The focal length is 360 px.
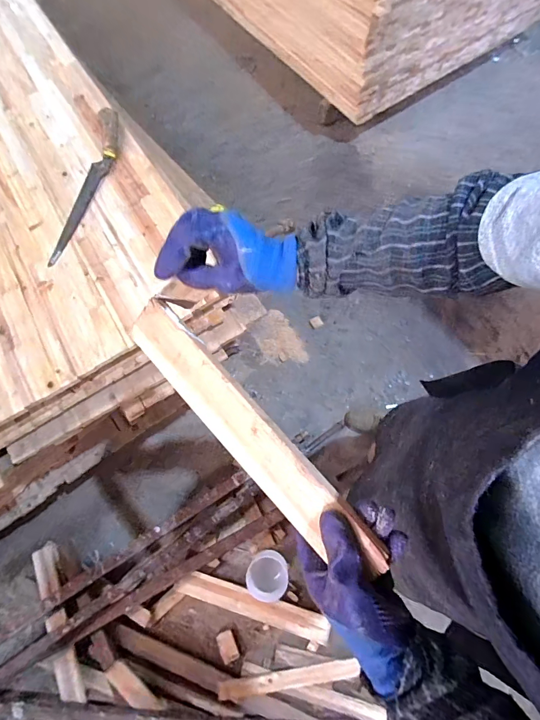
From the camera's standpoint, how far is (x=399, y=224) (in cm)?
35.6

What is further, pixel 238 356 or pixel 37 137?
pixel 238 356

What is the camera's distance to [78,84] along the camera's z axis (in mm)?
1097

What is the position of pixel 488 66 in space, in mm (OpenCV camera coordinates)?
(977, -1309, 1613)

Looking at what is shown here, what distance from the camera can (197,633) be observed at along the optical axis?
1059 mm

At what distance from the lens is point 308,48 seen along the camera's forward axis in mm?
1555

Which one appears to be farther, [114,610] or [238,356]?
[238,356]

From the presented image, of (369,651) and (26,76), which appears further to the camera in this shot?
(26,76)

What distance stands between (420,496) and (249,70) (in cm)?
220.0

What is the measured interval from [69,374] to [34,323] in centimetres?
16.0

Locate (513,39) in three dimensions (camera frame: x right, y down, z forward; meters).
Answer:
(1.081, -1.427, 1.608)

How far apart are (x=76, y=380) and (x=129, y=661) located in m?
0.829

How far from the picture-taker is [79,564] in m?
1.088

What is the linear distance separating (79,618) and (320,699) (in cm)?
69.0

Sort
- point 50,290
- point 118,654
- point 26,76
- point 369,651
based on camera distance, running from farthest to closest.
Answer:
point 26,76, point 118,654, point 50,290, point 369,651

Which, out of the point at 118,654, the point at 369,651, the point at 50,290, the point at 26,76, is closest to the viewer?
the point at 369,651

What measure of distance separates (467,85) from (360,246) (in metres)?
1.878

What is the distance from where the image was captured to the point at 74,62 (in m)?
1.142

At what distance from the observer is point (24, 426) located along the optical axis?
762 millimetres

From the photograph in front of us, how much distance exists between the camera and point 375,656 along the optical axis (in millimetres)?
300

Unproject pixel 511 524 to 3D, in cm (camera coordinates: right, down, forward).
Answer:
(16.1, 11.0, 24.2)

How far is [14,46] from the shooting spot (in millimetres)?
1186

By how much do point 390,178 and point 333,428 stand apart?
1.119m
